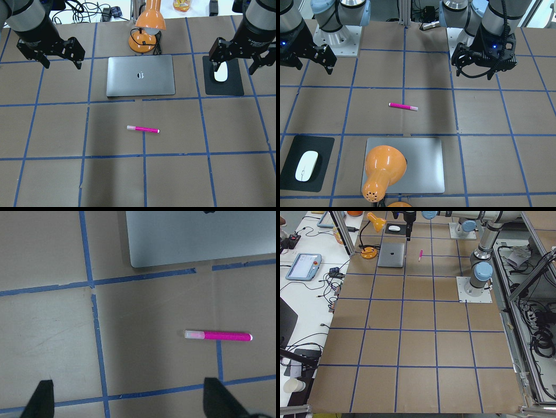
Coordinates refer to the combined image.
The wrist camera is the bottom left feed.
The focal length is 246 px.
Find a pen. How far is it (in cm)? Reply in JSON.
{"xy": [217, 336], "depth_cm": 48.2}
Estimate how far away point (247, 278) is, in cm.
48.1
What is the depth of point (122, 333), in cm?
48.9
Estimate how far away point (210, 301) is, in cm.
48.5
